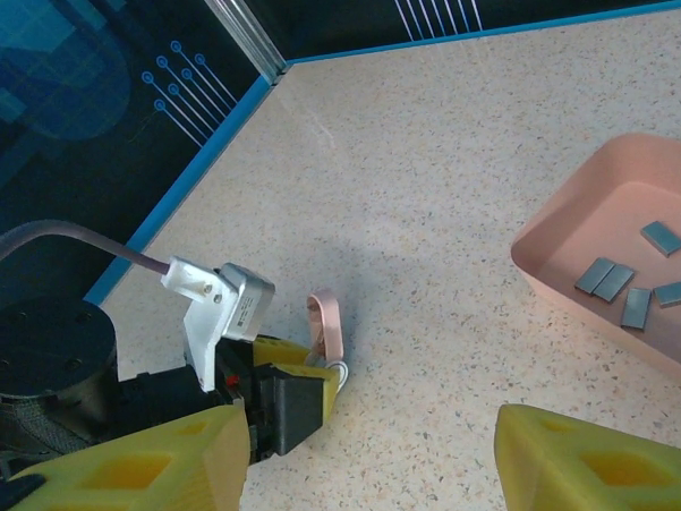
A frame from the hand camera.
> What is the current distance between the fingertips and the pink tray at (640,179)? Report lengths in inches. Format: JSON
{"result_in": 13}
